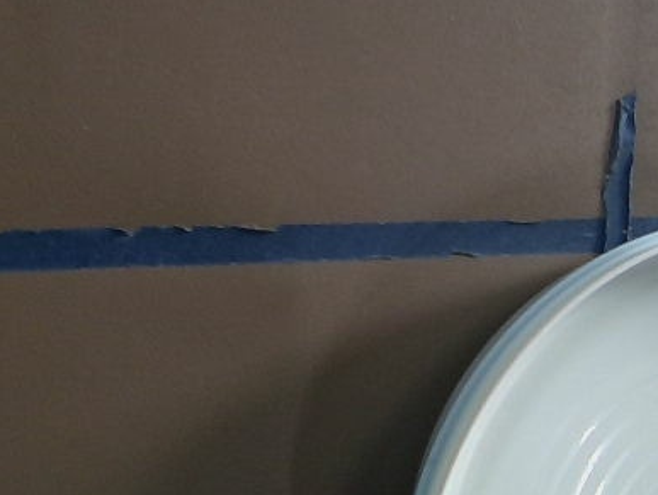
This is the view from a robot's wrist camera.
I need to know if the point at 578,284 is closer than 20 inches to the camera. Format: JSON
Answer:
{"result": true}
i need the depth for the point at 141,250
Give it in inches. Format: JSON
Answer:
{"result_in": 8}
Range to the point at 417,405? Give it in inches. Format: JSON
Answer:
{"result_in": 9}
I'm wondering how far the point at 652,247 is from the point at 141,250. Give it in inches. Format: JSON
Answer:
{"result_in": 5}
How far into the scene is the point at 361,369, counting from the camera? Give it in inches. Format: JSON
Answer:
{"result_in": 8}
